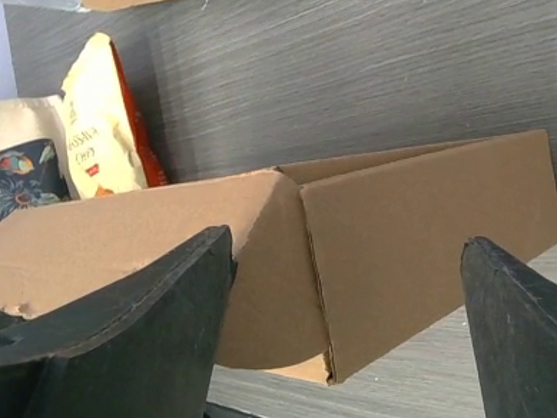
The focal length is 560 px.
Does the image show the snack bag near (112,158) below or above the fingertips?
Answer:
The snack bag near (112,158) appears above the fingertips in the image.
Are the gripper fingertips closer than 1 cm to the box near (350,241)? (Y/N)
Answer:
N.
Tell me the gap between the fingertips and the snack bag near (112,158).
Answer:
It measures 42.2 cm.
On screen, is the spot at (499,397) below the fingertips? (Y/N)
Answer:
Y.
